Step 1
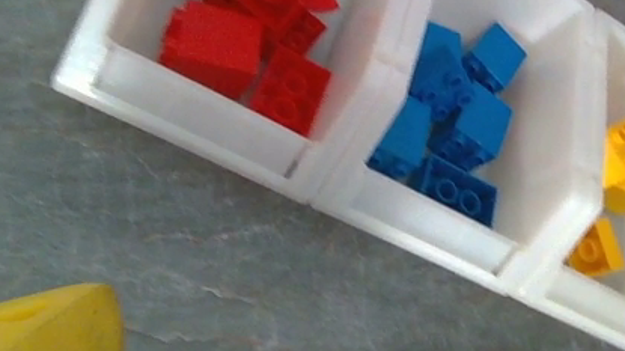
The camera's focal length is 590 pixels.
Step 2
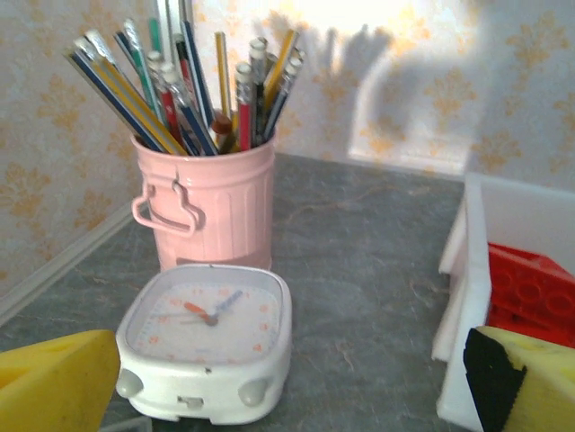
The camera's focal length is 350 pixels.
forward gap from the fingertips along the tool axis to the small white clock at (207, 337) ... 7.4cm
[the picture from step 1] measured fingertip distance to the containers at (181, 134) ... 18.7cm
